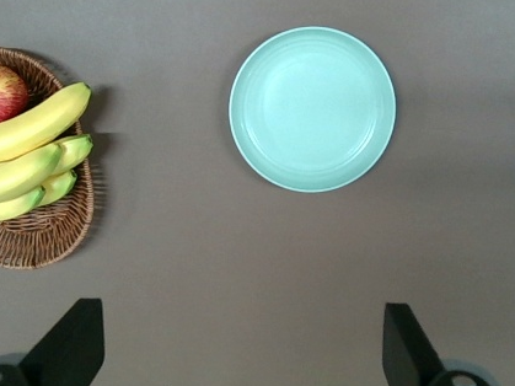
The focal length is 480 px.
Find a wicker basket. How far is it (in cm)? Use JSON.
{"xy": [39, 237], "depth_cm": 62.0}
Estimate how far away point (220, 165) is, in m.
0.610
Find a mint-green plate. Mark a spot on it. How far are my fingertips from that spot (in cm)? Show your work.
Where the fingertips would meet: pixel (244, 330), depth ≈ 16.4 cm
Mint-green plate: pixel (312, 101), depth ≈ 58.6 cm
Ahead = object depth - fingertip depth = 58.6 - 16.4 = 42.2 cm
Right of the fingertips ≈ 5.8 cm
Down from the fingertips ≈ -12.2 cm
Straight-line distance = √(ahead² + right² + down²) = √(42.2² + 5.8² + (-12.2)²) = 44.3 cm
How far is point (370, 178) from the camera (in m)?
0.611
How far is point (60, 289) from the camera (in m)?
0.648
